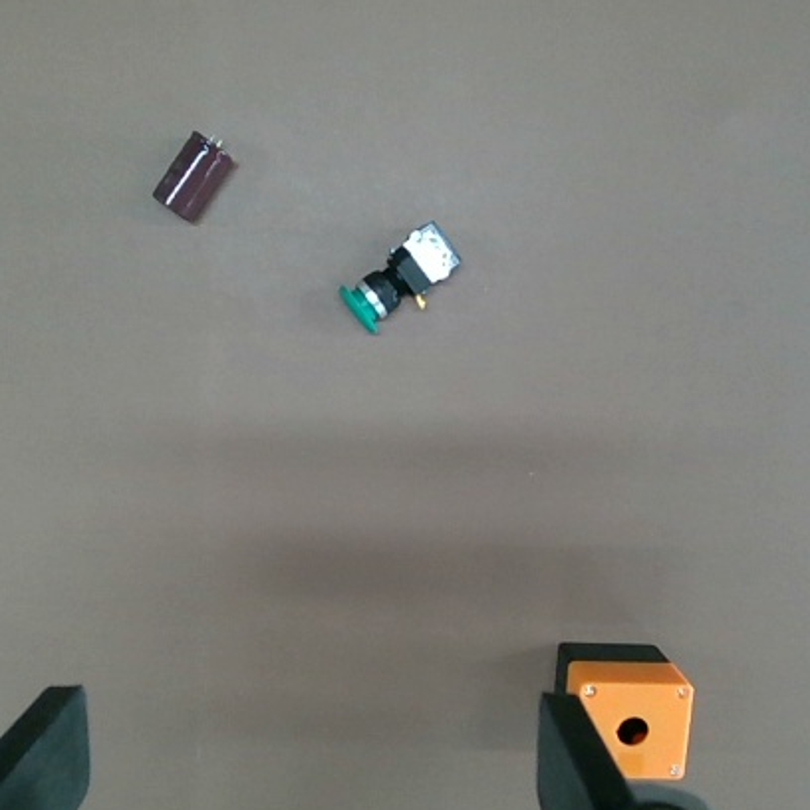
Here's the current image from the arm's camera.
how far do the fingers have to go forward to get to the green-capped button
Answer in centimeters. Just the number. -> 36.1
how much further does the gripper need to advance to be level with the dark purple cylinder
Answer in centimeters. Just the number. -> 35.7
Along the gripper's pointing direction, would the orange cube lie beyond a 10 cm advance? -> Yes.
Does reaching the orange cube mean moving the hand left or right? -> right
